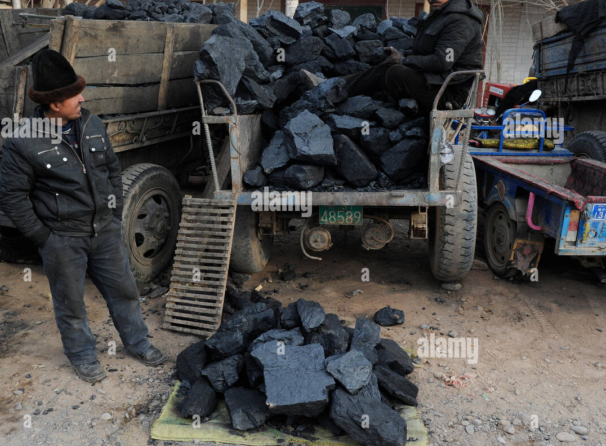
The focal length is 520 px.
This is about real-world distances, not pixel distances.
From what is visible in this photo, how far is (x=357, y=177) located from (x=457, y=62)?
121 cm

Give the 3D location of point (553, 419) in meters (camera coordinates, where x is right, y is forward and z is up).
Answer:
(1.52, 3.24, -1.19)

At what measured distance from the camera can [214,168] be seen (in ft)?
13.9

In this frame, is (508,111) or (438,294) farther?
(508,111)

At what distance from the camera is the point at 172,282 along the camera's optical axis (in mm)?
4398

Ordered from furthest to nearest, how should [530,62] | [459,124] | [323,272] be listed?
[530,62]
[323,272]
[459,124]

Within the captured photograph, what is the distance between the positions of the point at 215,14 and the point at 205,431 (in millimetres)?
5057

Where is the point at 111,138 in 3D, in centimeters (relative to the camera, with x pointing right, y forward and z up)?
(-170, 459, 75)

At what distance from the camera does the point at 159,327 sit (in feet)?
14.0

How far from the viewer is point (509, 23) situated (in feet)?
46.8

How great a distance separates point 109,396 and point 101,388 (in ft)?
0.39

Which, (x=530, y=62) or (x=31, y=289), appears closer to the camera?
(x=31, y=289)

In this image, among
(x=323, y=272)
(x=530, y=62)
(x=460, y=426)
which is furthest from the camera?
(x=530, y=62)

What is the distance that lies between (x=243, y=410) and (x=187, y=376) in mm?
568

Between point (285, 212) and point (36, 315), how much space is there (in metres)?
2.34

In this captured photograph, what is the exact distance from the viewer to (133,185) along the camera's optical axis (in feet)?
15.4

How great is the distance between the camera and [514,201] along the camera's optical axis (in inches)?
201

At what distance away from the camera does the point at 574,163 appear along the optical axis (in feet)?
19.9

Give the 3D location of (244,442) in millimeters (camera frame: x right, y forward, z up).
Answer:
(-335, 2953, -1247)

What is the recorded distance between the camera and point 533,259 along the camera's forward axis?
16.0 feet

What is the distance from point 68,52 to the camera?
4205mm

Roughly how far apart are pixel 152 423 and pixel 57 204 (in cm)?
147

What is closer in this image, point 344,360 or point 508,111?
point 344,360
